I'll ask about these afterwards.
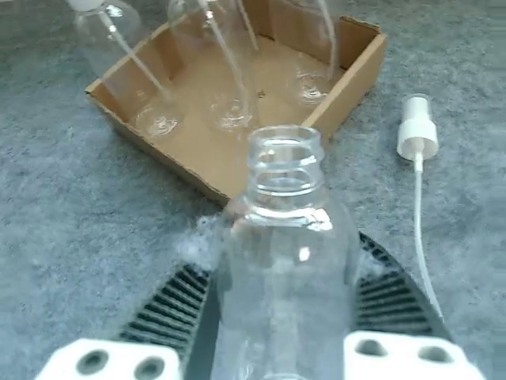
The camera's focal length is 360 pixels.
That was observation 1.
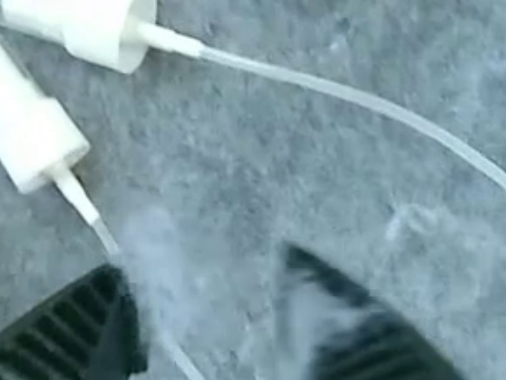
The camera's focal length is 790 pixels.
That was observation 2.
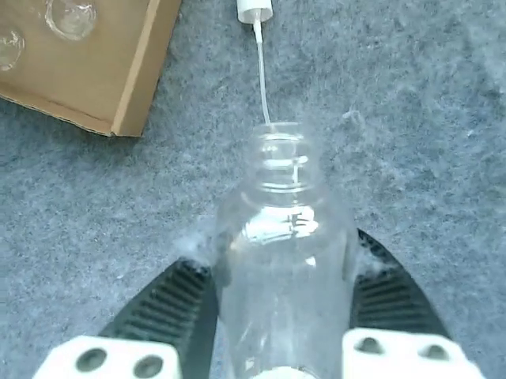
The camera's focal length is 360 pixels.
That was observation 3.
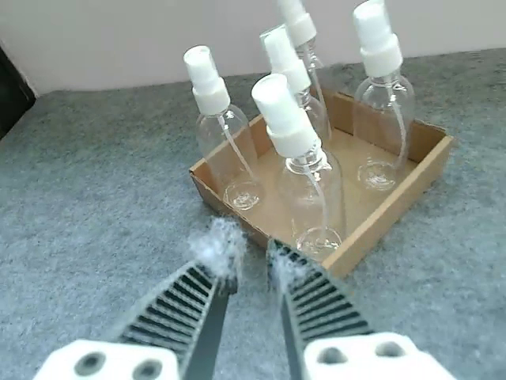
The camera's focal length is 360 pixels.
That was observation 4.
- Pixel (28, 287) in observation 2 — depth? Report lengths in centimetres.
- 22.8 centimeters
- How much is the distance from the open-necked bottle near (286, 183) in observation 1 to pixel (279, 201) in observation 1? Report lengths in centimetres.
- 0.6 centimeters
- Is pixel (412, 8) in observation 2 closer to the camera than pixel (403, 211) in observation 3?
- Yes
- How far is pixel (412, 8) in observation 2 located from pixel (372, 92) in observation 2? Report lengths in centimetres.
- 2.3 centimeters
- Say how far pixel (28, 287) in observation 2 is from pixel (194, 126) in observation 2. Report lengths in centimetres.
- 7.0 centimeters
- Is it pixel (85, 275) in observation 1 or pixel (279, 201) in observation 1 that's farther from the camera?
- Pixel (85, 275) in observation 1
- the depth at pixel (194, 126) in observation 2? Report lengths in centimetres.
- 21.1 centimeters
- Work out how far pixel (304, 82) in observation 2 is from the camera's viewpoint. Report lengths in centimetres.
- 20.4 centimeters
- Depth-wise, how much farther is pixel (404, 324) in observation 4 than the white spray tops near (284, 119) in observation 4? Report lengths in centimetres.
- 4.7 centimeters
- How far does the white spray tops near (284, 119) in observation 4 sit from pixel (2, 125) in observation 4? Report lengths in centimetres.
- 51.5 centimeters
